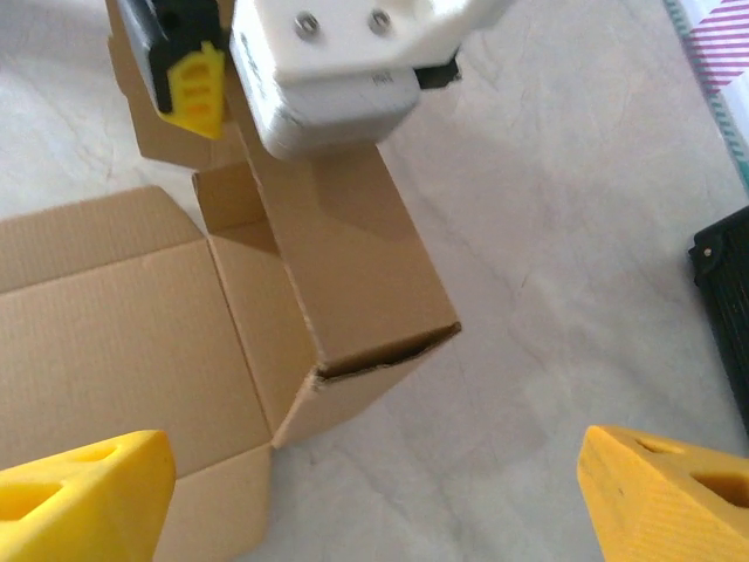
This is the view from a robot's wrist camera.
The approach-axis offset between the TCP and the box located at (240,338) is 179mm.
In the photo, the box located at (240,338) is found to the left of the gripper.
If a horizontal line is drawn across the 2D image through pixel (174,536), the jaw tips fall above it.
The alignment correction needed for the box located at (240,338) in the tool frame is 84mm left and 89mm down.
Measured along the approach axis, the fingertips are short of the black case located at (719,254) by 256mm.
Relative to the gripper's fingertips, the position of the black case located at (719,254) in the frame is higher.
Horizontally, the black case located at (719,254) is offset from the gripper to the right.
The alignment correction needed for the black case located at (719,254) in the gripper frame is 266mm right and 62mm down.
